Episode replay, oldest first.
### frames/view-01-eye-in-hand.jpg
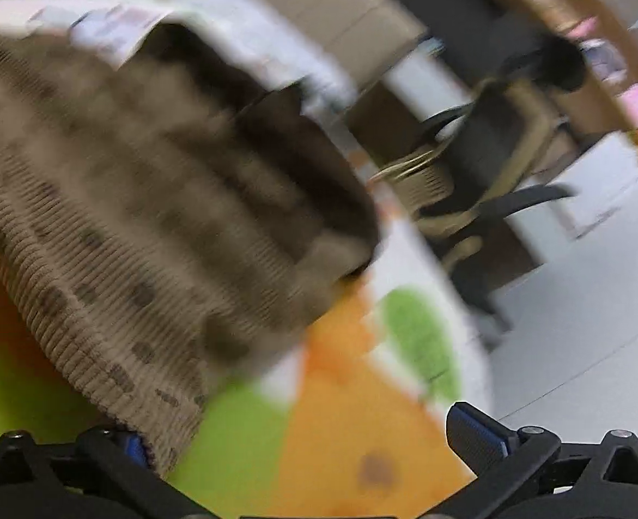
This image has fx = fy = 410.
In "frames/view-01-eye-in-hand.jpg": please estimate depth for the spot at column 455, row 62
152.7 cm
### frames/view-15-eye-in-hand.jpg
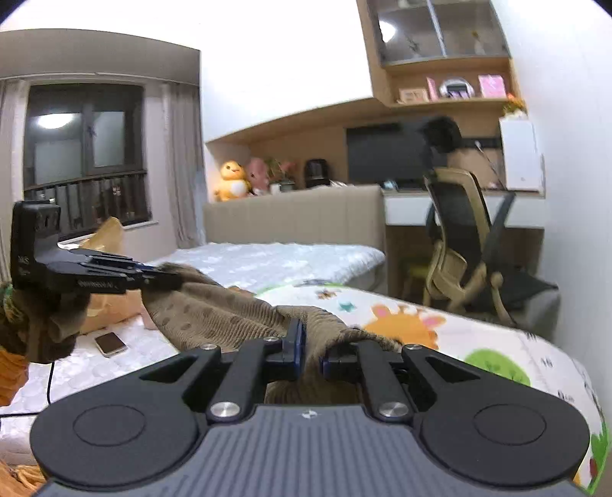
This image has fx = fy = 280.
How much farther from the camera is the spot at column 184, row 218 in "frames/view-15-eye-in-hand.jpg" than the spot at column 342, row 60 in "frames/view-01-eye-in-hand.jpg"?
144.0 cm
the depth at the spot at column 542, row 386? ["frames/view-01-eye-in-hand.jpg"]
76.6 cm
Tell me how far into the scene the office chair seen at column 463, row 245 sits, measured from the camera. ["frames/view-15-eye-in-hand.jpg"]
101.8 cm
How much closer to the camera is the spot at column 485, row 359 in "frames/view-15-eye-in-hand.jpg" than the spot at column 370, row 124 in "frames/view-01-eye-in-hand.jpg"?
125.2 cm
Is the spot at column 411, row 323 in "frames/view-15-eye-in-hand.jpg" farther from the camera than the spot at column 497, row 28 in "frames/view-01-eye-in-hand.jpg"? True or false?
false
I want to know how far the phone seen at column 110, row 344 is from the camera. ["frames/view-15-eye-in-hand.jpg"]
59.3 cm
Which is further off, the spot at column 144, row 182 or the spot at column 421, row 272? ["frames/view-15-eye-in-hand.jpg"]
the spot at column 144, row 182
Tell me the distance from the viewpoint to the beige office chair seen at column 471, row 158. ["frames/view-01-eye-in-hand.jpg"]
104.9 cm
